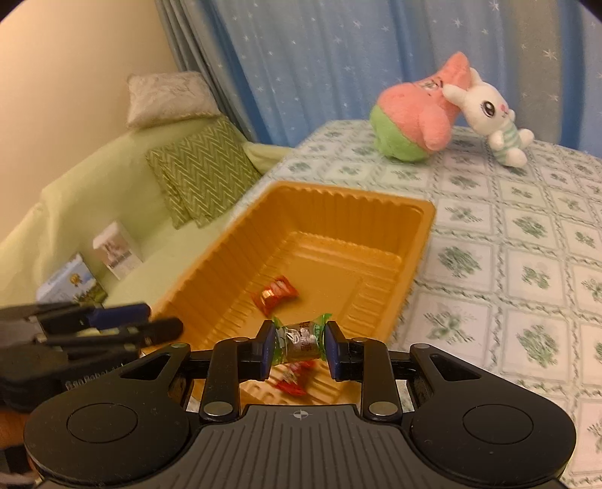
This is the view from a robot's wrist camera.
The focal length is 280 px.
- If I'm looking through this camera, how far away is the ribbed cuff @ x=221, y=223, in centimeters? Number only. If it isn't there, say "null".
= null
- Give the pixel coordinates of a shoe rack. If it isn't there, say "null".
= null
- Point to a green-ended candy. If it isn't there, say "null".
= x=299, y=339
